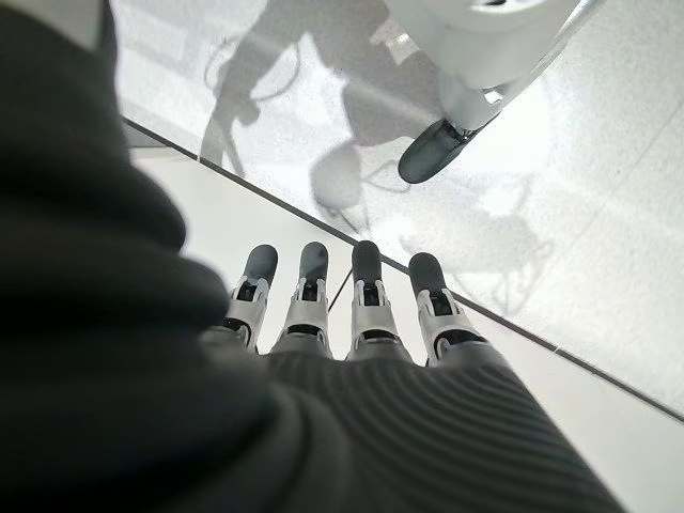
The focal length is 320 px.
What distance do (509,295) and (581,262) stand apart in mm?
119

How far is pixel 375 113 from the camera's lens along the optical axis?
540 millimetres

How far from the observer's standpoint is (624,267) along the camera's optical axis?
50.5 centimetres

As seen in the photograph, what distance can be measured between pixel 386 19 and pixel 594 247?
487mm

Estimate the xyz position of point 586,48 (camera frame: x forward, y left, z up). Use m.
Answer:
(0.436, -0.379, 0.293)

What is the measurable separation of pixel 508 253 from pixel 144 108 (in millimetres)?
752

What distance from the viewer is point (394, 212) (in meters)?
0.58

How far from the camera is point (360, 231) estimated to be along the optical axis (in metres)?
0.60

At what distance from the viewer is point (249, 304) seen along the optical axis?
0.11m

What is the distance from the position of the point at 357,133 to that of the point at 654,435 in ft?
1.98

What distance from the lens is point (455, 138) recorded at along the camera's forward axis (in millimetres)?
482

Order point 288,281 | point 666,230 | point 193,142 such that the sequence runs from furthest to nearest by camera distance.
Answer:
point 193,142 > point 666,230 > point 288,281

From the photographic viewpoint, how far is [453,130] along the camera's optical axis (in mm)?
474

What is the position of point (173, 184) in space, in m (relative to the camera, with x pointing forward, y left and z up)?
(0.465, 0.203, 0.109)

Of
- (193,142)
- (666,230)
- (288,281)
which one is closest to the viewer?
(288,281)

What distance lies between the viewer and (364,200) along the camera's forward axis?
0.59 m

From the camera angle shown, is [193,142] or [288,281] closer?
[288,281]

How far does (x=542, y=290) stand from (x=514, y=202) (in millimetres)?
162

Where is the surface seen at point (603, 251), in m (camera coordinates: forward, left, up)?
(0.506, -0.461, 0.012)

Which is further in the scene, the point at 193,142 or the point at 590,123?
the point at 193,142

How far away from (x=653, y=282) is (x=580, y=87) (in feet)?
1.08

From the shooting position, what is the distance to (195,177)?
51.7 cm
